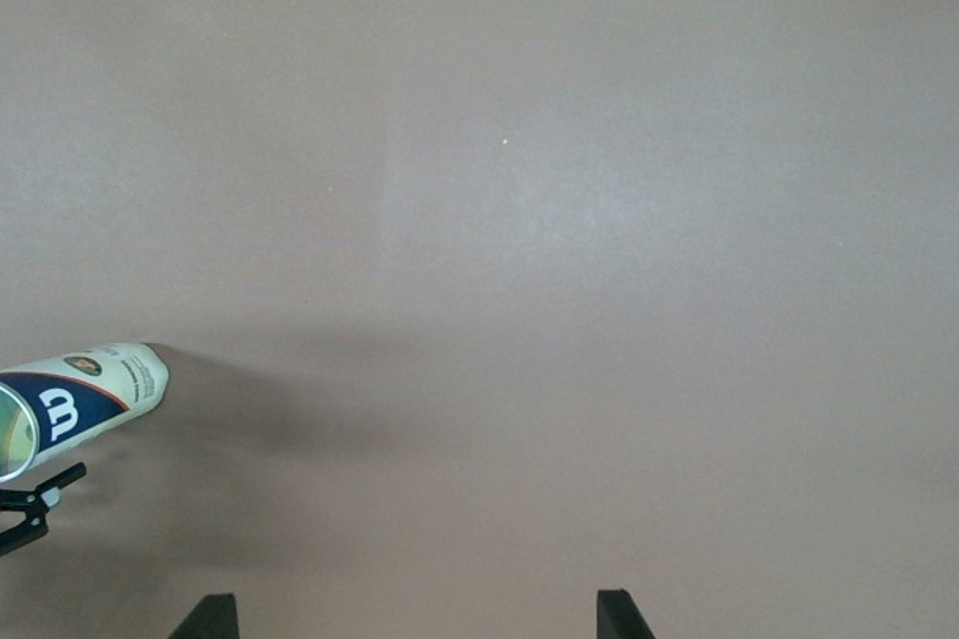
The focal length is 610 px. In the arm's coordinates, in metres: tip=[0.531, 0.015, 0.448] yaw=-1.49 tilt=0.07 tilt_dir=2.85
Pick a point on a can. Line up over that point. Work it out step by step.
Can: pixel (22, 416)
Going straight down, the gripper lands at: (455, 357)
Gap right in the picture ≈ -0.310 m
Gap up in the picture ≈ -0.013 m
Picture right, in the arm's axes = (cos(yaw), sin(yaw)) = (cos(-1.49), sin(-1.49)) = (0.081, -0.997)
Picture up, in the arm's axes = (-sin(yaw), cos(yaw)) = (0.997, 0.081)
Move = gap right × picture right + gap up × picture up = -0.310 × (0.081, -0.997) + (-0.013) × (0.997, 0.081) = (-0.038, 0.308) m
Target = tip + move = (0.531, 0.015) + (-0.038, 0.308) = (0.493, 0.323) m
Length of the move = √((-0.038)² + 0.308²) = 0.310 m
Lined up to begin with (within 0.02 m)? 0.310 ≥ 0.02, so no
